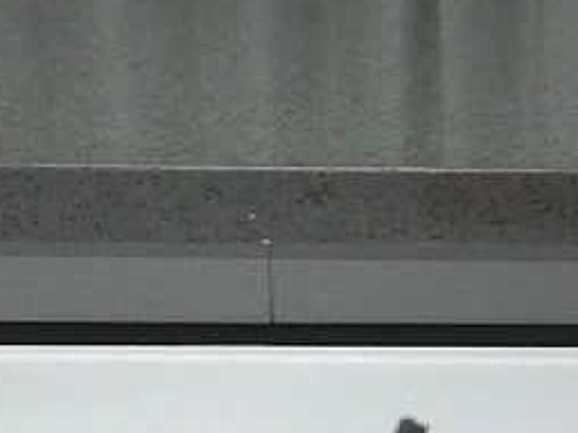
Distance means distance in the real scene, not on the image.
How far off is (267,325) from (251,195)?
0.078m

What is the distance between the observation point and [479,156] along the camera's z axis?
54.0 cm

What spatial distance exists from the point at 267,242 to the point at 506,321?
131mm

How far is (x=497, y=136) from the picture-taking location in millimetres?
572

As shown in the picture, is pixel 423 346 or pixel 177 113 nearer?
pixel 423 346

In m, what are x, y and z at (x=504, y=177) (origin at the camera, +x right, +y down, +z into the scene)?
(0.102, -0.019, 0.521)

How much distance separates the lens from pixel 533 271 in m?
0.549

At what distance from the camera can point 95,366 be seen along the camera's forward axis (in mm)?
550

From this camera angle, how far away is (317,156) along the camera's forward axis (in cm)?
54.4

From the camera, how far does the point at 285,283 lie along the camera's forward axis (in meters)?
0.560

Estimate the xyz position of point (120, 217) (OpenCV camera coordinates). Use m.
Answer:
(-0.081, 0.001, 0.543)

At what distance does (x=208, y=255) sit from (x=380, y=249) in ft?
0.279

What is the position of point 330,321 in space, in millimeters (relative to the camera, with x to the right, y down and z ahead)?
(21, 54, 569)

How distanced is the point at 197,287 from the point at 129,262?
35 mm

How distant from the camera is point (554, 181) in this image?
0.520 meters

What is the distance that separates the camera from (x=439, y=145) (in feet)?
1.839

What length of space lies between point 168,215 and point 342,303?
0.098 meters

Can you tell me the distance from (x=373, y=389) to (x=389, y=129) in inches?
5.71

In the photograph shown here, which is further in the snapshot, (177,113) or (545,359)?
(177,113)

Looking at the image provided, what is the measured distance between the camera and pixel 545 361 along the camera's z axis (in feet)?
1.782
